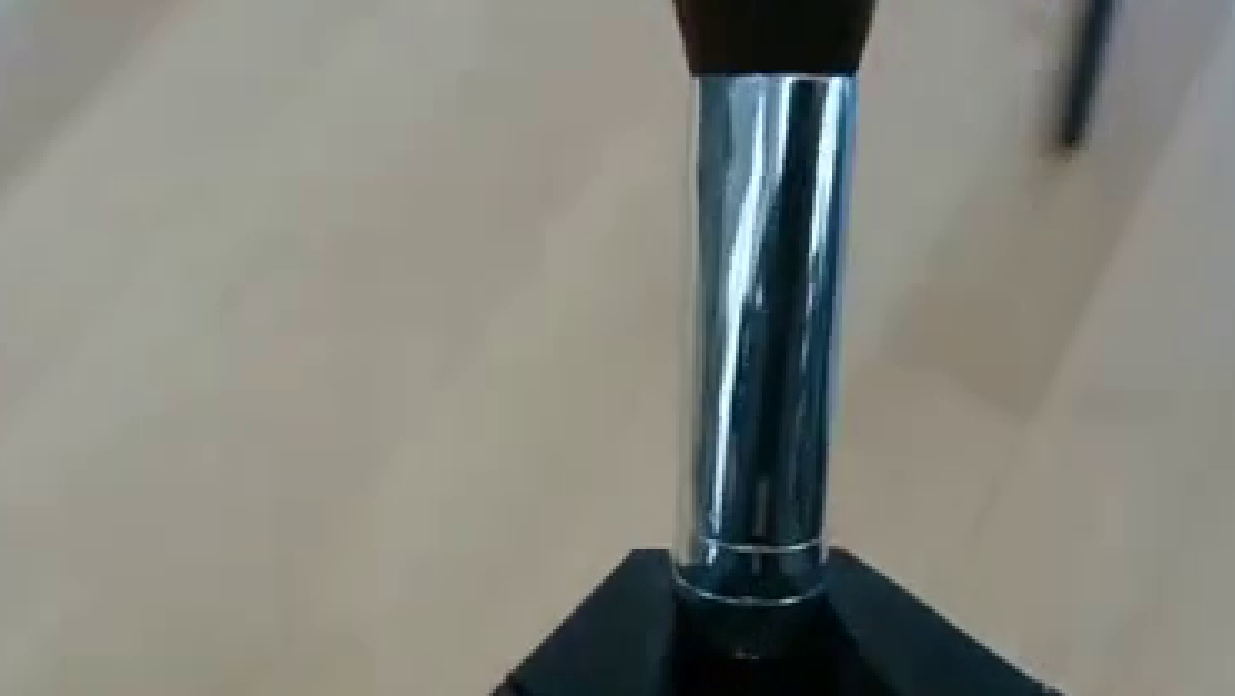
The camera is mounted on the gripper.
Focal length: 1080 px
teleop here, will the silver ferrule at <773, 118> fit between the pads at 2.4 centimetres open? Format: JSON
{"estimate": true}
What is the longest measurement of the silver ferrule at <773, 118> (centimetres)? Round it. Format: JSON
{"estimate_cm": 4}
How far back from the lens is the silver ferrule at <773, 118> (centimetres)? Round it. Format: JSON
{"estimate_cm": 8}
